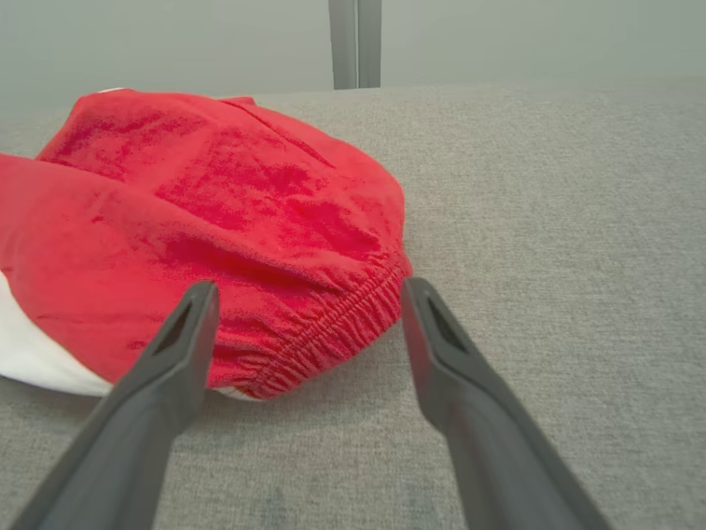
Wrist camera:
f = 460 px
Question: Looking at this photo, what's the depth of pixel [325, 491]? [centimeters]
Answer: ~15.3cm

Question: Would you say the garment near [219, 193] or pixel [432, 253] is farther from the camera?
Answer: pixel [432, 253]

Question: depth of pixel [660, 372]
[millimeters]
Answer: ~185mm

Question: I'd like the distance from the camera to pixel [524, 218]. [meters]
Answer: ~0.249m

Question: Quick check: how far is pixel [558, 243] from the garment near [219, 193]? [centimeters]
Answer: ~16.3cm

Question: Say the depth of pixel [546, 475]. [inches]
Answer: ~2.6in

